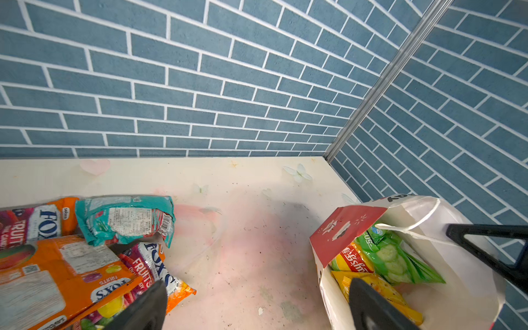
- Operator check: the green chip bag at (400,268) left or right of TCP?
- The answer is right.
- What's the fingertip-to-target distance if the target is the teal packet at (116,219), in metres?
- I estimate 0.297 metres.
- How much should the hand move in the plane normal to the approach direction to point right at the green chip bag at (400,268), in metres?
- Move the gripper 0.227 metres to the right and 0.156 metres down.
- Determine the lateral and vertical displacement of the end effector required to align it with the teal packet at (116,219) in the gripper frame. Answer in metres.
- The sideways and vertical offset from the gripper's axis to the teal packet at (116,219) is 0.219 metres to the left and 0.094 metres down.
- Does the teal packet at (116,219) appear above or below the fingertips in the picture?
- The teal packet at (116,219) appears above the fingertips in the picture.
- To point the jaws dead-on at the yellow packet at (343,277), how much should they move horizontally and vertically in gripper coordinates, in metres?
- Aligning the claw with the yellow packet at (343,277) in the tool frame takes 0.147 metres to the right and 0.184 metres down.
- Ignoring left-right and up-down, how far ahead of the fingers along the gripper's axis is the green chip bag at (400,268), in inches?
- I'd say 5.3 inches.
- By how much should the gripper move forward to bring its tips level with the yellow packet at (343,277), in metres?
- Around 0.143 metres forward.
